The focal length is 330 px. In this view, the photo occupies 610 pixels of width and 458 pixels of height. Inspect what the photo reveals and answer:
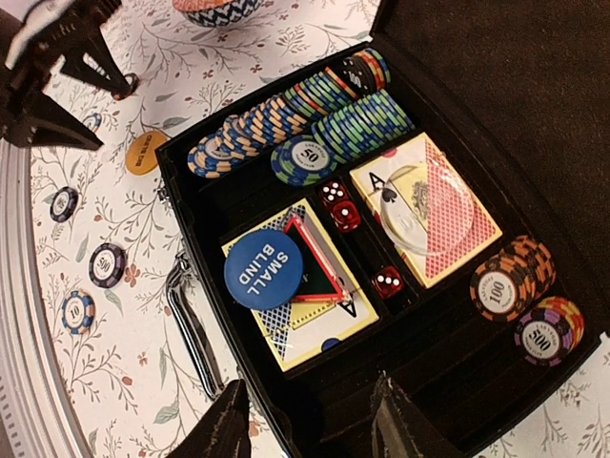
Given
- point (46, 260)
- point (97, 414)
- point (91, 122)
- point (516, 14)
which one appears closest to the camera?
point (516, 14)

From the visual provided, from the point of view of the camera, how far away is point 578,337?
14.0cm

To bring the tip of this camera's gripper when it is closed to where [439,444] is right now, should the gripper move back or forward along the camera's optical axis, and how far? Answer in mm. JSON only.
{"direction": "back", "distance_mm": 38}

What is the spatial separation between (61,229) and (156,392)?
0.656ft

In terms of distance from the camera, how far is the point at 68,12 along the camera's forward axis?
0.129 m

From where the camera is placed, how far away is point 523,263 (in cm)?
16.0

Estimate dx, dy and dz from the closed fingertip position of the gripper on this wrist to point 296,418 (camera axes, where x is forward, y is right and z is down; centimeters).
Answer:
(7.1, -0.7, 5.7)

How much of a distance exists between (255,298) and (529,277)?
0.525 ft

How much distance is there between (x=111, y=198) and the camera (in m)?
0.272

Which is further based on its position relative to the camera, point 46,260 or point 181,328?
point 46,260

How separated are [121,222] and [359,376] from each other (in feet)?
0.770

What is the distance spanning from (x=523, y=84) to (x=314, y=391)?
233mm

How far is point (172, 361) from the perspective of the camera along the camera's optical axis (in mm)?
213

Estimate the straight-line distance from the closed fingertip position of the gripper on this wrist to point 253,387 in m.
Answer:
0.088

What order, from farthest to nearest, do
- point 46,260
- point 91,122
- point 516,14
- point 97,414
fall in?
point 91,122 > point 46,260 > point 97,414 > point 516,14

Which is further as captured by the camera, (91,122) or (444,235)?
(91,122)

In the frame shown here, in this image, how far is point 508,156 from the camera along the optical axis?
0.604 ft

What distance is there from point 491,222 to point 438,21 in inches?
5.84

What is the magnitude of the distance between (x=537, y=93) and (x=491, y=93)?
0.035 meters

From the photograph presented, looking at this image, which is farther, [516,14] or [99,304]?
[99,304]

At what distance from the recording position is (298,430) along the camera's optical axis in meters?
0.158

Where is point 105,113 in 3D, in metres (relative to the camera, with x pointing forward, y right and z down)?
(0.321, -0.241, -0.136)

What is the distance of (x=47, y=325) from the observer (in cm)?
23.9

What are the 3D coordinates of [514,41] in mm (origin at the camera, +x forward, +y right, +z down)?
(151, 129, -115)

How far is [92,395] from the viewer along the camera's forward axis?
210 mm

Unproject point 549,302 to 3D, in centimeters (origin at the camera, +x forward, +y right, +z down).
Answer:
(15.5, 14.7, 4.6)

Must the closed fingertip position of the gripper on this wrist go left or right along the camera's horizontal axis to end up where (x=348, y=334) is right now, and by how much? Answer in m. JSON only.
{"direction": "right", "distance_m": 0.022}
